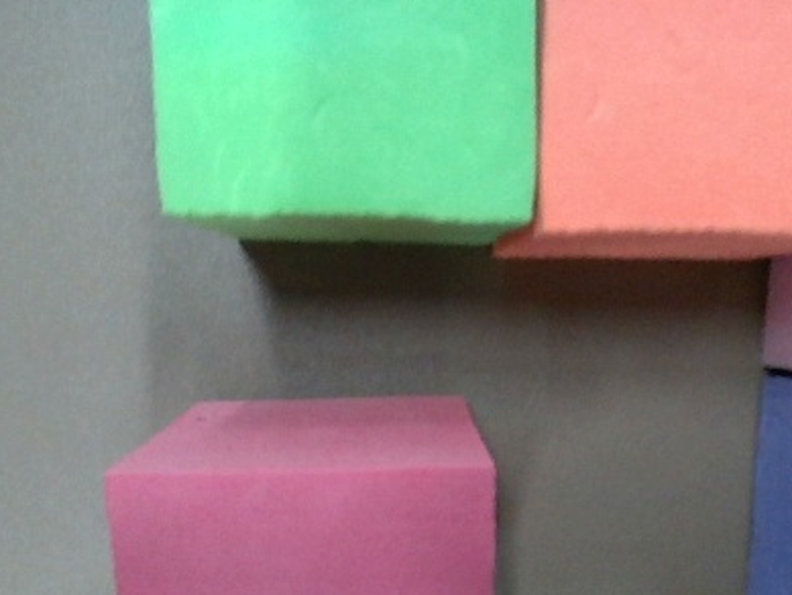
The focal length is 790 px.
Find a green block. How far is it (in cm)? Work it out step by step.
Location: (341, 31)
Endpoints: (153, 66), (534, 66)
Span in pixels = 534 - 153 = 381 px
Real span ≈ 5.8 cm
Depth = focal length · real span / span in pixels = 790 · 5.8 / 381 = 12.0 cm
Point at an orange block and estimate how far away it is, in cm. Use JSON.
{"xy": [740, 31], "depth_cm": 11.8}
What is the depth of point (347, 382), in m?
0.185
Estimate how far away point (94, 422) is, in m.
0.187
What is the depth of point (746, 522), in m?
0.186
